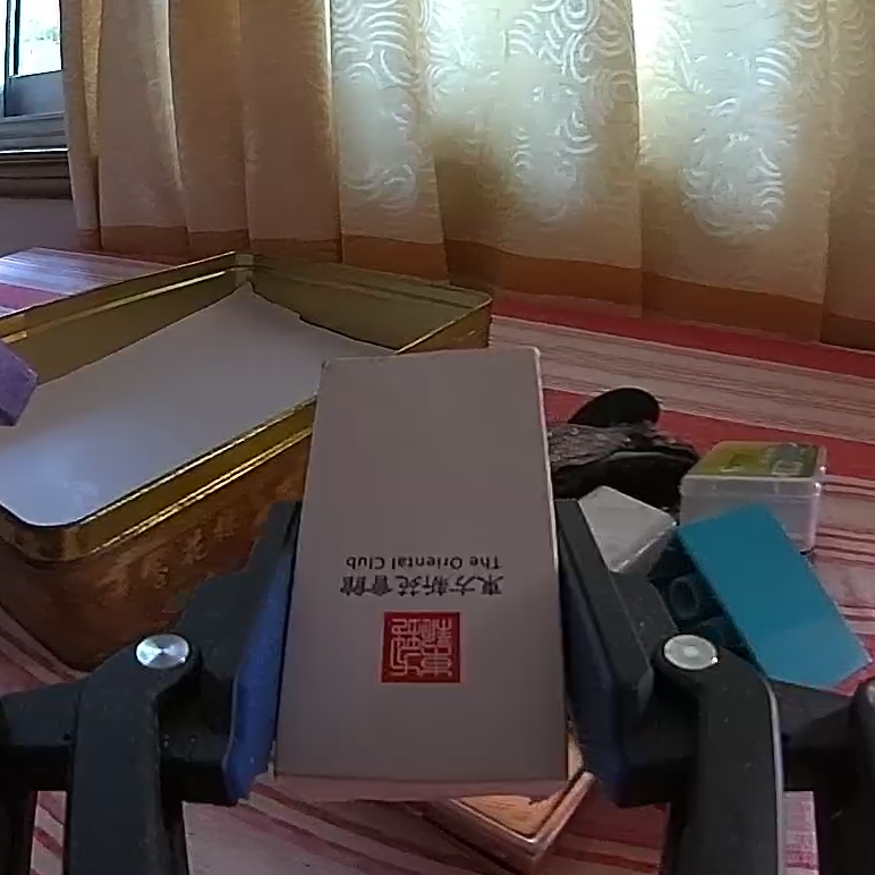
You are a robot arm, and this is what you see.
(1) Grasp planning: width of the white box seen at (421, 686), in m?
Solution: around 0.039 meters
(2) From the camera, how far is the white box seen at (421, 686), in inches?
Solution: around 3.4 inches
